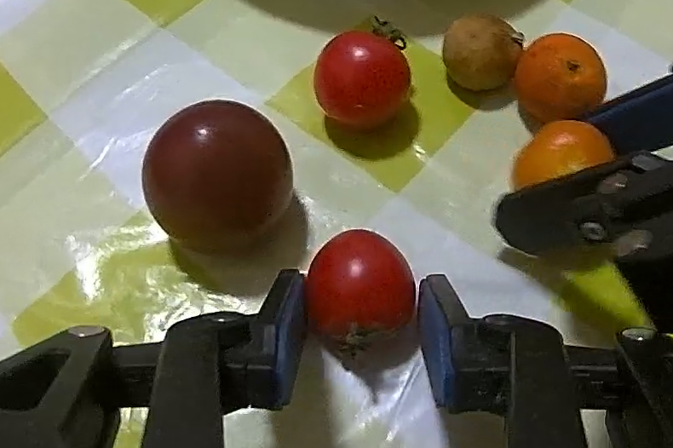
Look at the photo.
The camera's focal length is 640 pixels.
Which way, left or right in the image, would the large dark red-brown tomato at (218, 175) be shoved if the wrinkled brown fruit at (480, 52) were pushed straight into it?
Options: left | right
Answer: left
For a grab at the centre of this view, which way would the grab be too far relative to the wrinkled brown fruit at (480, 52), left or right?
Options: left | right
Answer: left
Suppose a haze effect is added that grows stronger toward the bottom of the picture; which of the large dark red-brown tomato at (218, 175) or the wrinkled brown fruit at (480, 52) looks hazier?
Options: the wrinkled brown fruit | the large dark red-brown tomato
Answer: the large dark red-brown tomato
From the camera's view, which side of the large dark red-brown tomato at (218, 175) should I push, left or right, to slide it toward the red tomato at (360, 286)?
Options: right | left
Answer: left
